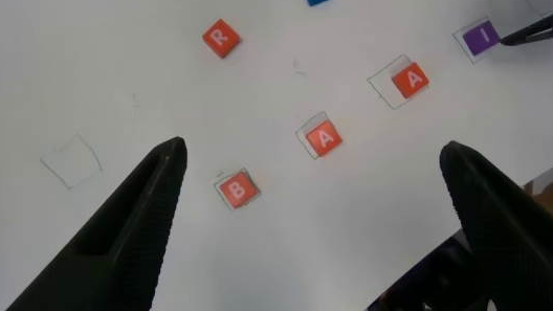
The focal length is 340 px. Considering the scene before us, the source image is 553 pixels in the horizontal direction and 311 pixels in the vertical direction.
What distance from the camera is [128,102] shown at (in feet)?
1.27

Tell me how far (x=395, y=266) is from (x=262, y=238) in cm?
15.6

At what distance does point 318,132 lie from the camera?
37.7 centimetres

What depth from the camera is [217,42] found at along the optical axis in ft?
1.25

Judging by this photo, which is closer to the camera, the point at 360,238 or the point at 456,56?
the point at 360,238

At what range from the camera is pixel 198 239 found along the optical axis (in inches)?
14.78

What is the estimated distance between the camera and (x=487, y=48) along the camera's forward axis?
0.41 m

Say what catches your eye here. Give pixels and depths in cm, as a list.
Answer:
- blocks (325, 137): 37.7 cm

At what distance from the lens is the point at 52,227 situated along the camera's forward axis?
0.37 meters

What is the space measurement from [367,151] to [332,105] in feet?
0.22

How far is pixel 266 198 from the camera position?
1.255 ft

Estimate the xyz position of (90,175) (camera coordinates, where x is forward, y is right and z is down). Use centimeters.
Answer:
(37.8, -20.6, 2.2)

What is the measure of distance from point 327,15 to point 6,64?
370 mm

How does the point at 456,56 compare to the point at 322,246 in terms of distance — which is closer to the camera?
the point at 322,246

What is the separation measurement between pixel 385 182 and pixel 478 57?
7.69 inches

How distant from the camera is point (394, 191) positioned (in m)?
0.39

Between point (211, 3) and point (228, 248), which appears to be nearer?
point (228, 248)

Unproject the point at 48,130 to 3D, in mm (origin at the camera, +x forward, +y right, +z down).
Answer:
(381, -254, -28)
